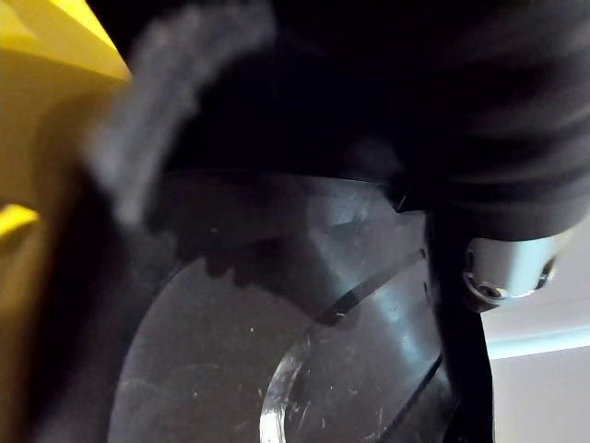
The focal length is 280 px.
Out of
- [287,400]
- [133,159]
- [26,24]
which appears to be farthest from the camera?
[287,400]

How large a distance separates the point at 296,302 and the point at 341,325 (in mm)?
24

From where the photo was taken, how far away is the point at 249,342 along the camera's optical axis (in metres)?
0.084

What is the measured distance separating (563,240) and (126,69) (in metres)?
0.140

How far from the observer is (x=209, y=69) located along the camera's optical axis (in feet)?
0.207

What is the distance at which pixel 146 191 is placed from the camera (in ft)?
0.225

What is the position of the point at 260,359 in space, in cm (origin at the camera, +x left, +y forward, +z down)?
(1.2, 8.5, 3.9)

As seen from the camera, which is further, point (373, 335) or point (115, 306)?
point (373, 335)

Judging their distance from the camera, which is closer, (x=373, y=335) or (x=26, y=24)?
(x=26, y=24)

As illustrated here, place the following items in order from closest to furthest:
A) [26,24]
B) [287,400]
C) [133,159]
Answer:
[26,24]
[133,159]
[287,400]

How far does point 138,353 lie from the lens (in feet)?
0.230

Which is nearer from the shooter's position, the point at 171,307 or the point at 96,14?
the point at 96,14

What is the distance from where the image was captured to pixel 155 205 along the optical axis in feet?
0.237

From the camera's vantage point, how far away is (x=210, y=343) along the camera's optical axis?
78mm

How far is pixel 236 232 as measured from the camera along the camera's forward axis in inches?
3.33

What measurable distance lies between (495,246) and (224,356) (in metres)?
0.104

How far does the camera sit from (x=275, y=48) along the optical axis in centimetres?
6.0

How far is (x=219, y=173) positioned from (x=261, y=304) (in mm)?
42

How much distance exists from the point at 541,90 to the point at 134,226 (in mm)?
102

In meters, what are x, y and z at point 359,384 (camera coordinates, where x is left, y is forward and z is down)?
(-0.023, 0.108, 0.059)

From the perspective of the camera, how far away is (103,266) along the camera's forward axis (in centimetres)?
6.6

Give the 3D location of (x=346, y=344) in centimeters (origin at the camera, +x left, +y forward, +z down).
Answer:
(-1.7, 10.7, 4.3)
